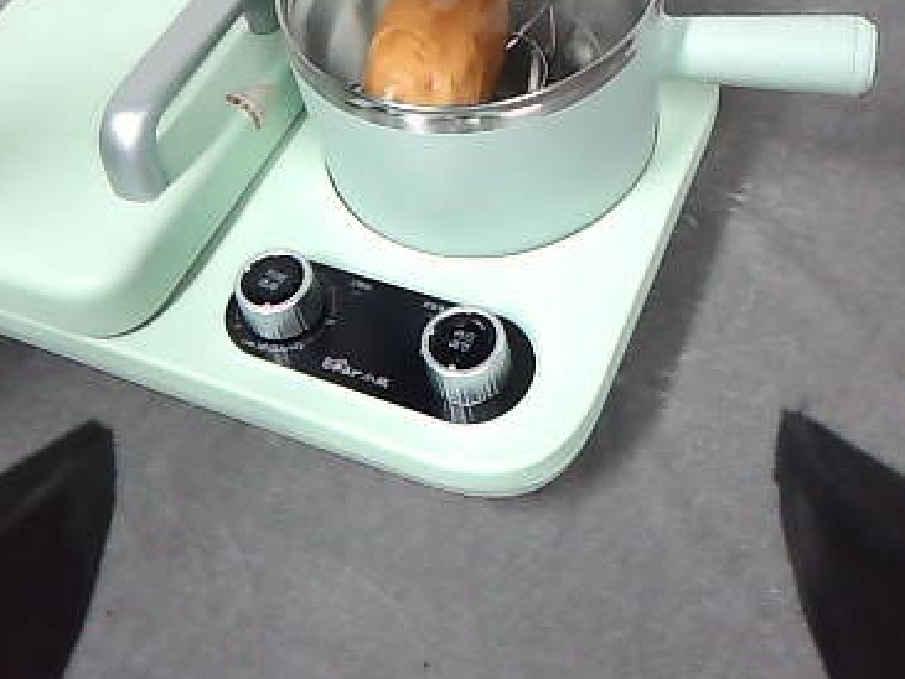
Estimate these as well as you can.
<question>Give me the fingertip distance to the potato. No need to be exact.</question>
<answer>Roughly 33 cm.</answer>
